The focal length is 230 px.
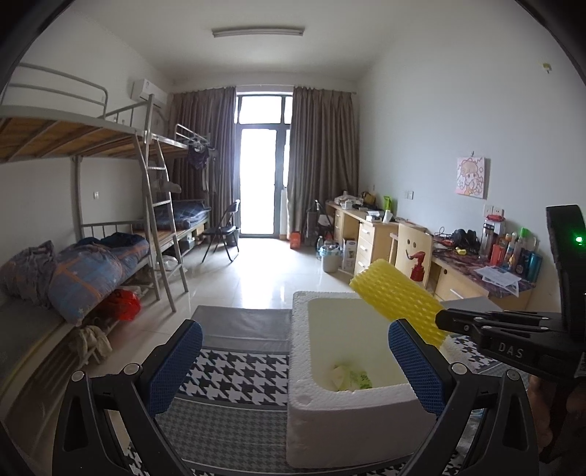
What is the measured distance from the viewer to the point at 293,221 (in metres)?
3.74

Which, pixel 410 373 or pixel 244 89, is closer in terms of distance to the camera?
pixel 410 373

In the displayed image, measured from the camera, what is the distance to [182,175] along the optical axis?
10.978 feet

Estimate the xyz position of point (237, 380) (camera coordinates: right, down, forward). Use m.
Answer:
(-0.093, 0.204, 0.319)

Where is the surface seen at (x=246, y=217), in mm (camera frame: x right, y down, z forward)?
(-841, -653, 3862)

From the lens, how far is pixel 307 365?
0.17 meters

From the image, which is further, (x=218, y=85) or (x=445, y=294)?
(x=218, y=85)

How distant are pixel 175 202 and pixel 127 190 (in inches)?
38.97

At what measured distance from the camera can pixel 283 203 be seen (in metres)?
3.82

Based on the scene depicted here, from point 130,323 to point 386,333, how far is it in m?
1.86

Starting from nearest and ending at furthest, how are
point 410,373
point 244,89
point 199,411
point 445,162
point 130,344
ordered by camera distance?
point 410,373, point 199,411, point 130,344, point 445,162, point 244,89

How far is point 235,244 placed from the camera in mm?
3383

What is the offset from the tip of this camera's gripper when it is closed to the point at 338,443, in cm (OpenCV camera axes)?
(4.0, 13.6, 1.8)

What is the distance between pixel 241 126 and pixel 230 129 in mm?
246

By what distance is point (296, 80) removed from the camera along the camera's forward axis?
3.02 meters

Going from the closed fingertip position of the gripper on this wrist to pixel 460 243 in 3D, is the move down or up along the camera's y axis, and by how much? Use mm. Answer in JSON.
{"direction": "up", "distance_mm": 108}

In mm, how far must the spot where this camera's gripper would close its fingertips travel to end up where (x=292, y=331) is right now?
92

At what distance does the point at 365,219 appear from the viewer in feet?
6.39

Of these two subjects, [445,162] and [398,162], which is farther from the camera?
[398,162]

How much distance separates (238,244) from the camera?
350.7 centimetres

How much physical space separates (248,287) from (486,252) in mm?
2052

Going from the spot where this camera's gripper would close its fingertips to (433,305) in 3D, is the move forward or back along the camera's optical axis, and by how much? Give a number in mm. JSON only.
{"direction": "forward", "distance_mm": 50}

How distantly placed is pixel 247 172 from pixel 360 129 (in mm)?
2086

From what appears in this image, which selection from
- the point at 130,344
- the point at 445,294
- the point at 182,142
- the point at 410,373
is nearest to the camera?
the point at 410,373

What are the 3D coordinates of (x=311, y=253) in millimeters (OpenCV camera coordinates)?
(251, -20, 3301)

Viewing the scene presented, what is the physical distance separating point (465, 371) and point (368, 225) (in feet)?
6.54

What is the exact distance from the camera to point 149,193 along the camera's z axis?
1380 millimetres
